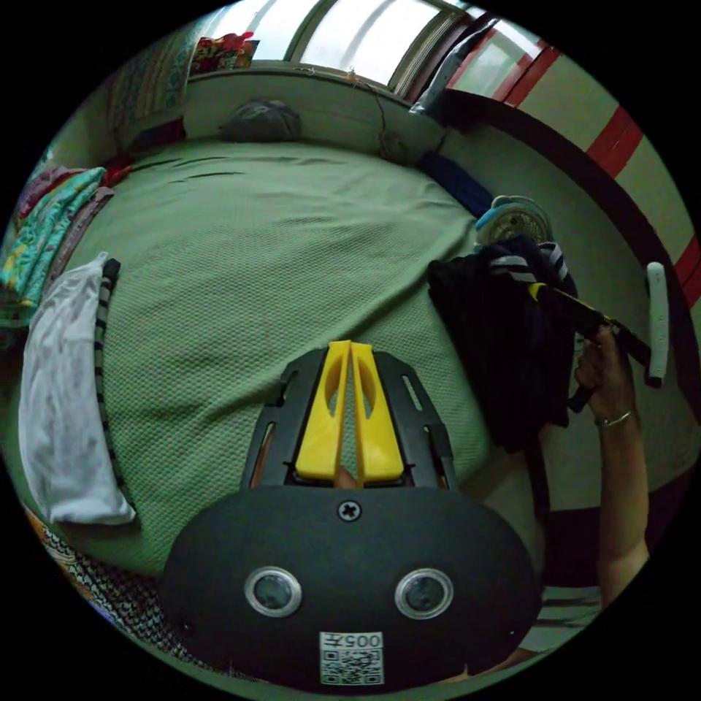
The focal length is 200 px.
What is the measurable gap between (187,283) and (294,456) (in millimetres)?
279

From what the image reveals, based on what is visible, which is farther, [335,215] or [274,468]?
[335,215]

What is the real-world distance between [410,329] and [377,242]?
0.197 meters

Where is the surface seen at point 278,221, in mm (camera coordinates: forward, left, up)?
(307, 135, 240)

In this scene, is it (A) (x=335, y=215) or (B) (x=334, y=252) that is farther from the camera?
(A) (x=335, y=215)

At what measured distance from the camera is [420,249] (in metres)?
0.402

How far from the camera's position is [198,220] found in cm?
25.4

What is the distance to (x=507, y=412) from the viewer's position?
235mm

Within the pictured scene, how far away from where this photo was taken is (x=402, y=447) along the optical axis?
0.069m

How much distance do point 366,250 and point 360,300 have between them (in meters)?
0.129

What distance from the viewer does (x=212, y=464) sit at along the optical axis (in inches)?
6.10

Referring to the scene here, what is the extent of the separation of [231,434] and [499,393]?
1.101 feet

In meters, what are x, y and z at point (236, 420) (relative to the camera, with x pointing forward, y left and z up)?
(0.181, 0.118, -0.066)

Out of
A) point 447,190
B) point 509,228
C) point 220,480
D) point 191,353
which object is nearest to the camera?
point 220,480

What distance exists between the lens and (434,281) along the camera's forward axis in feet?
1.028

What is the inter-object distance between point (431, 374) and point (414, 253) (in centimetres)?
26.3

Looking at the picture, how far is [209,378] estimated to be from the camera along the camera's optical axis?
0.601ft

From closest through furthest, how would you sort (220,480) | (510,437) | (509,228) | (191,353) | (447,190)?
(220,480)
(191,353)
(510,437)
(509,228)
(447,190)

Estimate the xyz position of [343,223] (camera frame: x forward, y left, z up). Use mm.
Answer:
(354, 21, 258)

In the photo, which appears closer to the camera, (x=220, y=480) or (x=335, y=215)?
(x=220, y=480)

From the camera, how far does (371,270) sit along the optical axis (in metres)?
0.328

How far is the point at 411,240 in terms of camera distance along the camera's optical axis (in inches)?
16.05

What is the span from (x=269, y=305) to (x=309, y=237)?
0.157m
